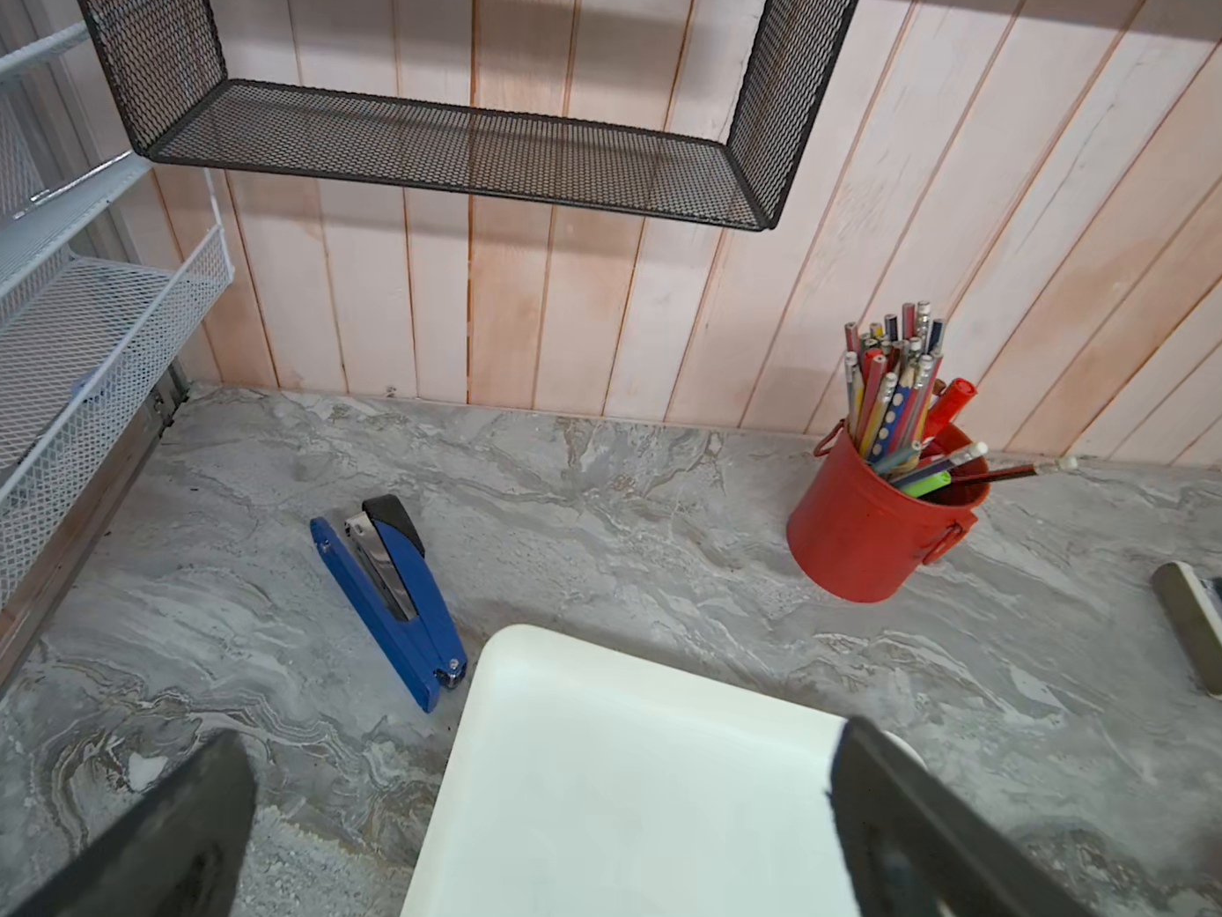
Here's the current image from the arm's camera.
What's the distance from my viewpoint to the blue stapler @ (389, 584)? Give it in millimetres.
Around 400 mm.
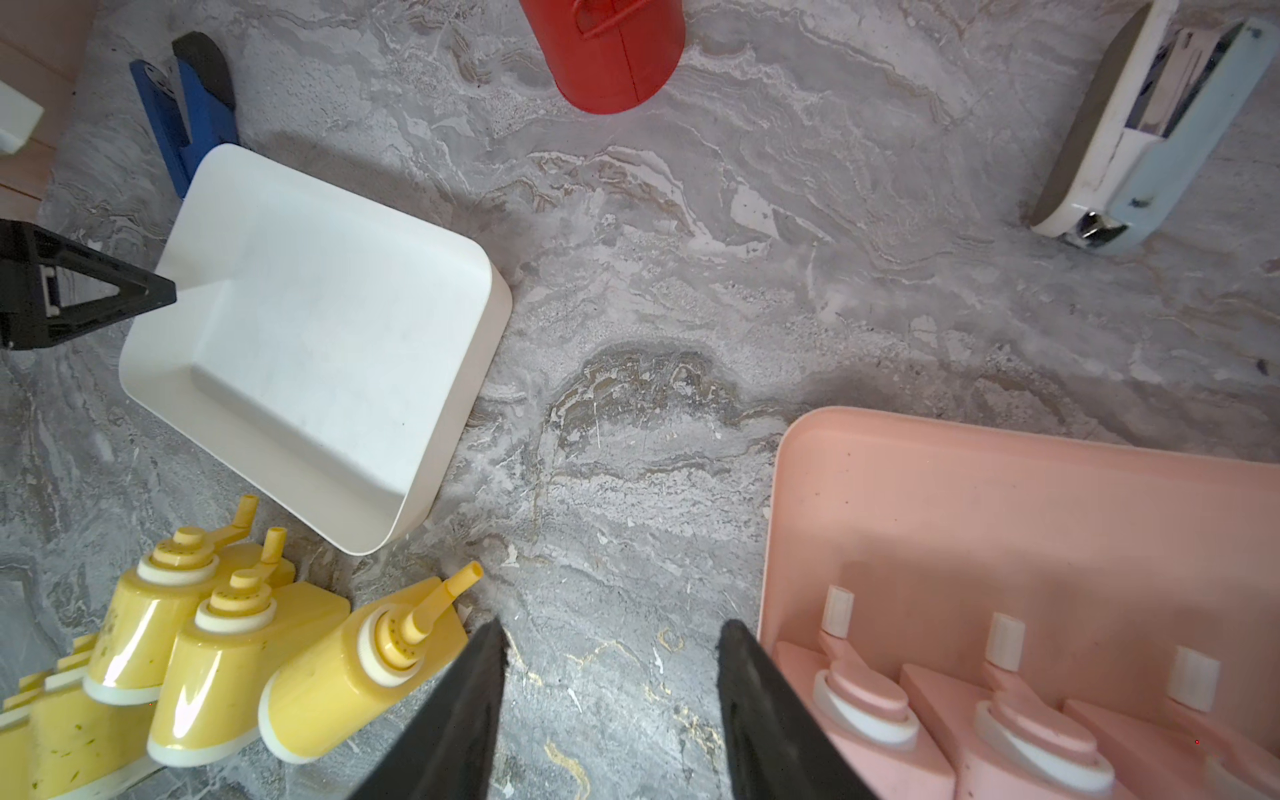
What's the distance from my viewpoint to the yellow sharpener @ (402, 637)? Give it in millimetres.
Around 218 mm.
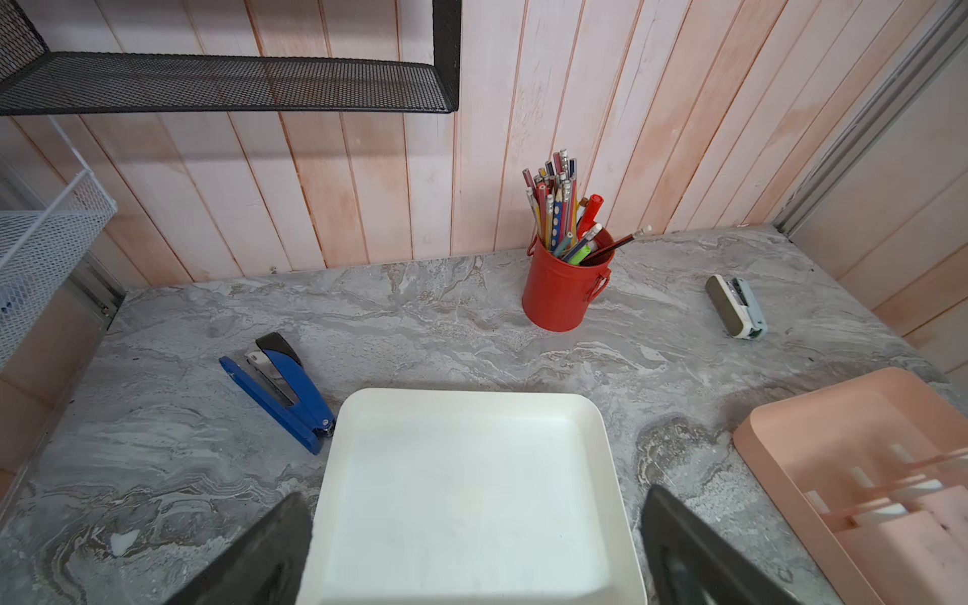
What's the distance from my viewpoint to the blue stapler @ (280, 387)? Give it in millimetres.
Around 361 mm.
